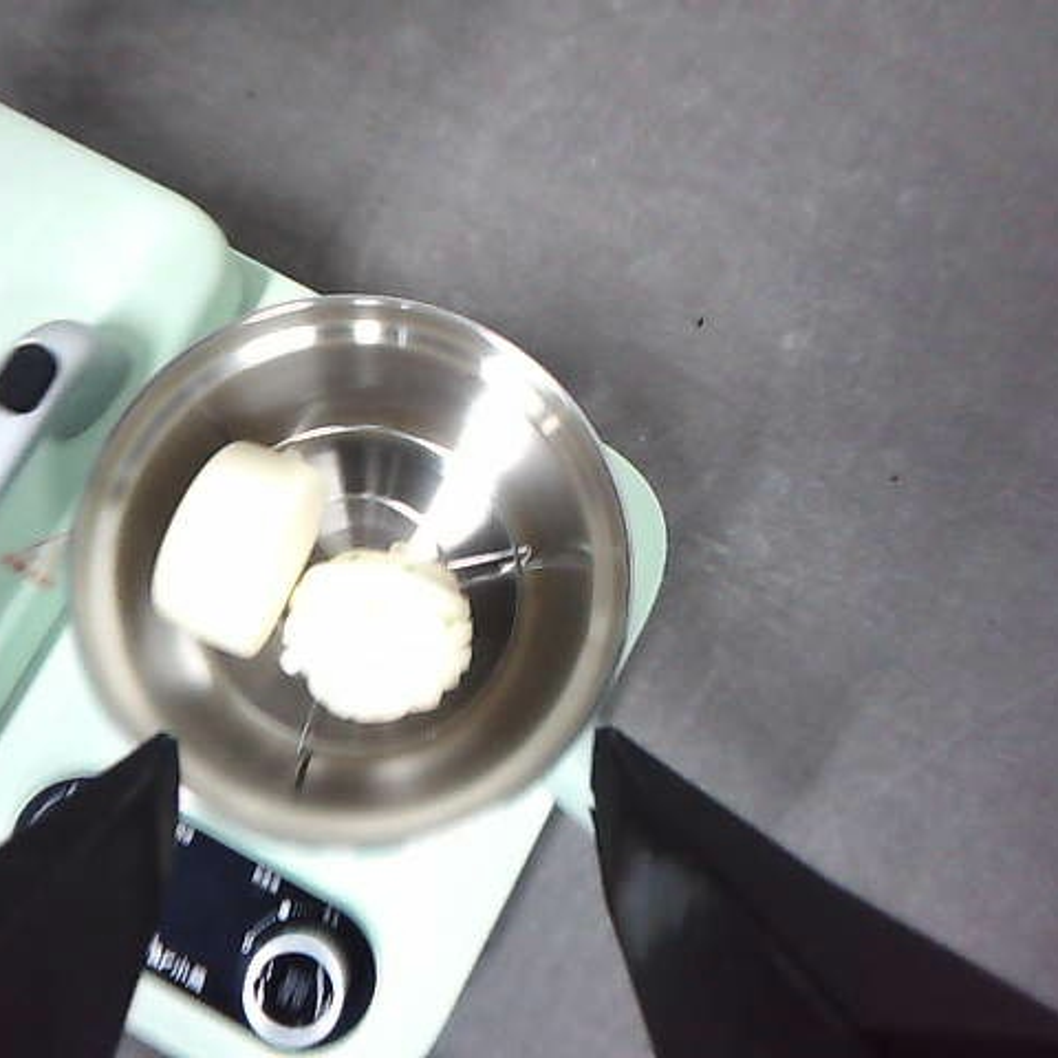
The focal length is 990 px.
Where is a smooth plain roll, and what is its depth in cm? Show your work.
Pixel: (245, 523)
Endpoints: (192, 633), (283, 452)
Size in the image = √((283 - 192)² + (633 - 452)²) = 203 px
Real size ≈ 6.0 cm
Depth = focal length · real size / size in the image = 990 · 6.0 / 203 = 29.3 cm
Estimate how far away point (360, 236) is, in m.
0.433
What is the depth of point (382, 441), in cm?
31.0
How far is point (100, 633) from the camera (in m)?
0.272
